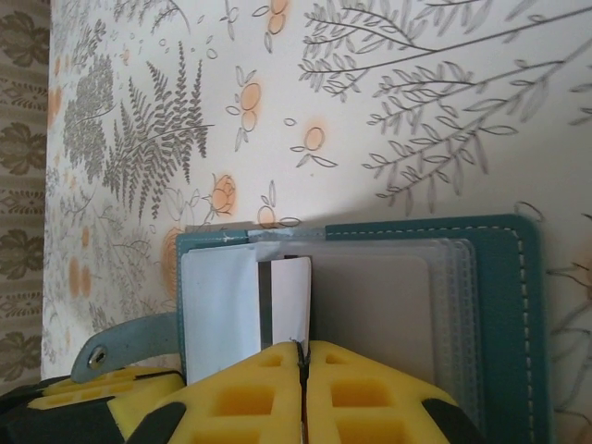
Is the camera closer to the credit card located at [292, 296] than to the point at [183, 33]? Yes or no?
Yes
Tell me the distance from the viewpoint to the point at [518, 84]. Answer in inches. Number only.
3.2
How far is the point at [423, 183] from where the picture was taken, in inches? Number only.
3.8
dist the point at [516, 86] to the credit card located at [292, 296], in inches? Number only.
3.1
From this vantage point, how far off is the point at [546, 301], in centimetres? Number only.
7.6
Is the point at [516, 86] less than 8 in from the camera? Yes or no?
Yes
